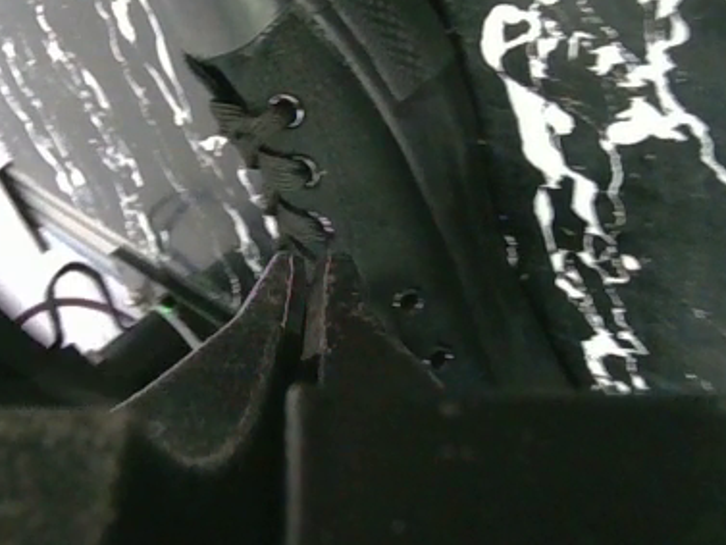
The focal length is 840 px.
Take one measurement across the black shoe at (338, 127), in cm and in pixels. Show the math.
True size ≈ 5.9 cm
Opposite edges: (261, 171), (459, 60)
Apparent size = sqrt((459 - 261)^2 + (171 - 60)^2) = 227 px
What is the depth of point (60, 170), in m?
0.60
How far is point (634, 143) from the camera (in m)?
0.19
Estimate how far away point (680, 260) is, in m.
0.20
